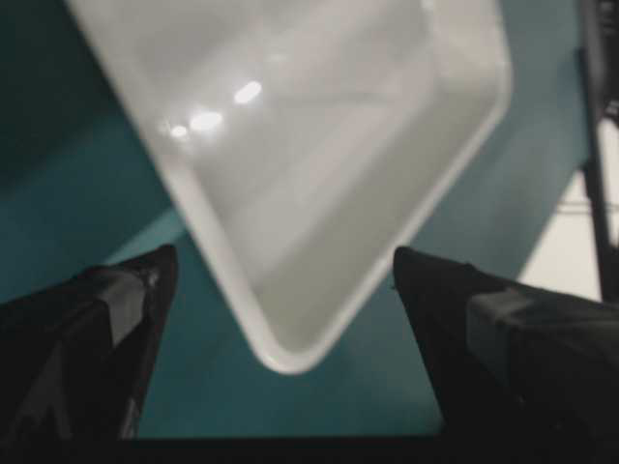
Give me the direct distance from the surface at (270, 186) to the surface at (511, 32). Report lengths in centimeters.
33.5 centimeters
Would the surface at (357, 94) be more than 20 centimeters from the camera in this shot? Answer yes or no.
yes
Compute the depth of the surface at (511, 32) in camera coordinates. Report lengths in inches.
21.1 inches
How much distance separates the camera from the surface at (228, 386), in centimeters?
30.1 centimeters
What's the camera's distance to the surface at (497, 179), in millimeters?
537 millimeters
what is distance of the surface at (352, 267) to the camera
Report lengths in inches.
12.6 inches
